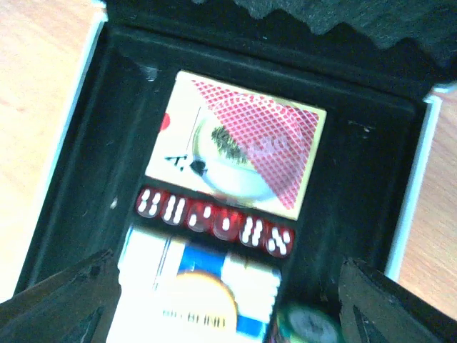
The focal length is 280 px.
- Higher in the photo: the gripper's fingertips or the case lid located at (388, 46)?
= the case lid located at (388, 46)
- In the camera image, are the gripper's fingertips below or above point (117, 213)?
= below
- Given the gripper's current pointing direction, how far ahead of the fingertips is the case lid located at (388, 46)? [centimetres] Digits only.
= 8.7
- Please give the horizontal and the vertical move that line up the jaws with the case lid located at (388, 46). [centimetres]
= 8.0 right; 6.4 up
